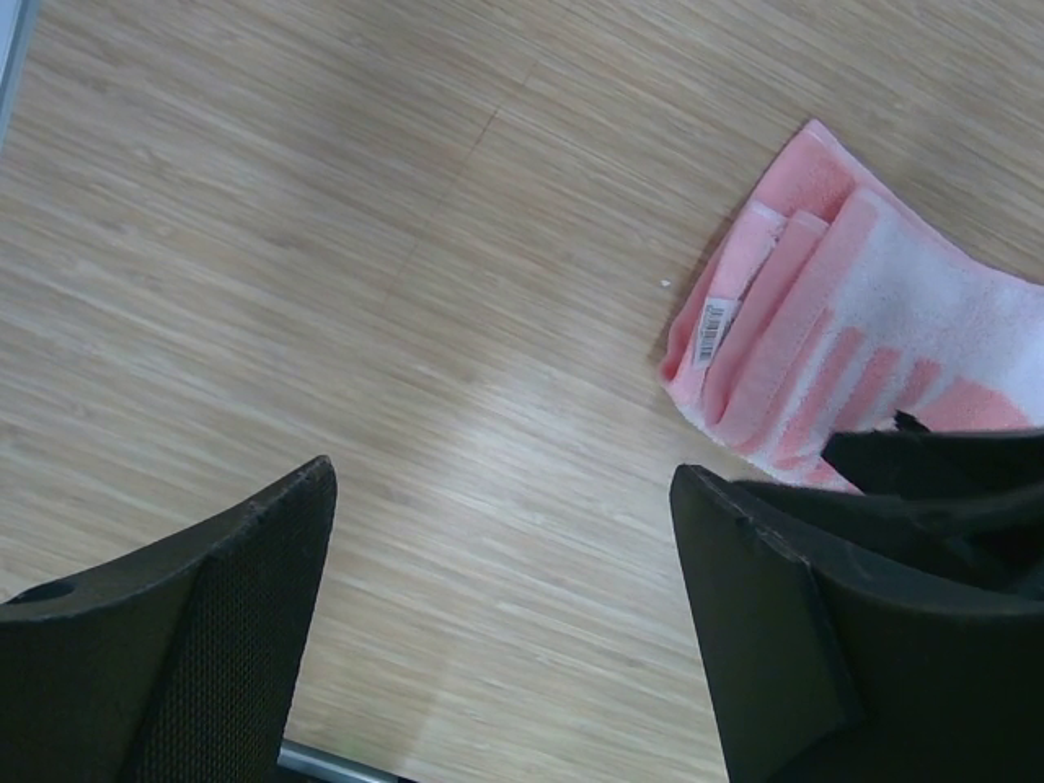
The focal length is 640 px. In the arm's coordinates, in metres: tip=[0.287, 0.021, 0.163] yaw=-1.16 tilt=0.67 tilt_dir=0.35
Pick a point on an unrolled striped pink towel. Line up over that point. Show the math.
Unrolled striped pink towel: pixel (832, 317)
Spot straight below the gripper: (495, 368)
Offset right in the image ≈ 0.159 m
Offset up in the image ≈ 0.024 m
Image right, in the arm's axes = (cos(yaw), sin(yaw)) = (cos(-1.16), sin(-1.16)) = (0.399, -0.917)
Image up, in the arm's axes = (-sin(yaw), cos(yaw)) = (0.917, 0.399)
Move = offset right × image right + offset up × image up = 0.159 × (0.399, -0.917) + 0.024 × (0.917, 0.399) = (0.085, -0.136) m
Target = tip + move = (0.287, 0.021) + (0.085, -0.136) = (0.372, -0.115) m
Distance to move = √(0.085² + (-0.136)²) = 0.160 m
Lined up already (within 0.02 m)? 0.160 ≥ 0.02, so no
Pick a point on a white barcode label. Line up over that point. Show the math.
White barcode label: pixel (720, 310)
Spot straight below the gripper: (495, 368)
Offset right in the image ≈ 0.104 m
Offset up in the image ≈ 0.027 m
Image right, in the arm's axes = (cos(yaw), sin(yaw)) = (cos(-1.16), sin(-1.16)) = (0.399, -0.917)
Image up, in the arm's axes = (-sin(yaw), cos(yaw)) = (0.917, 0.399)
Move = offset right × image right + offset up × image up = 0.104 × (0.399, -0.917) + 0.027 × (0.917, 0.399) = (0.066, -0.085) m
Target = tip + move = (0.287, 0.021) + (0.066, -0.085) = (0.353, -0.064) m
Distance to move = √(0.066² + (-0.085)²) = 0.108 m
Lined up already (within 0.02 m)? 0.108 ≥ 0.02, so no
